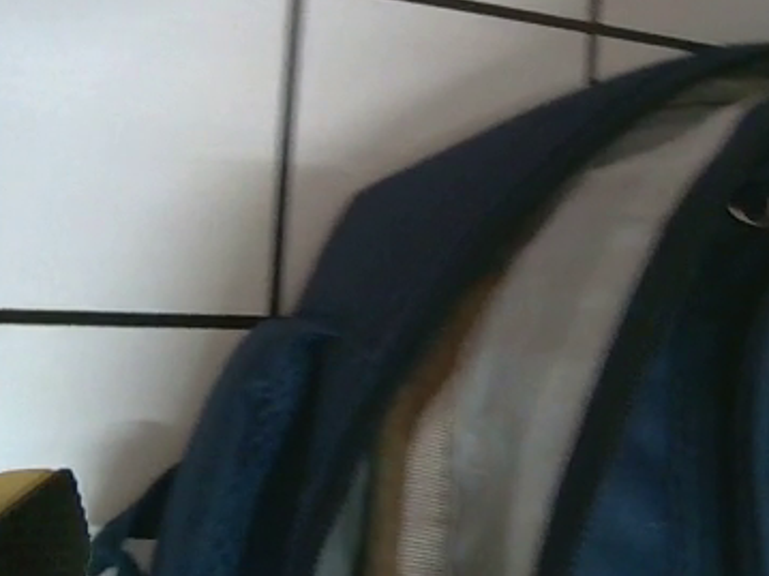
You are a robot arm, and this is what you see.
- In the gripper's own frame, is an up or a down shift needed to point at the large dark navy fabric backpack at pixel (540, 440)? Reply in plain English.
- For pointing at the large dark navy fabric backpack at pixel (540, 440), the required vertical shift in the gripper's frame is down.
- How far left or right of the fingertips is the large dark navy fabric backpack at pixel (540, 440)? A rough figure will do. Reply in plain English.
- Roughly 17 millimetres right for the large dark navy fabric backpack.
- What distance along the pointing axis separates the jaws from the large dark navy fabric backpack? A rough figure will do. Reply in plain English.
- Close to 58 millimetres.
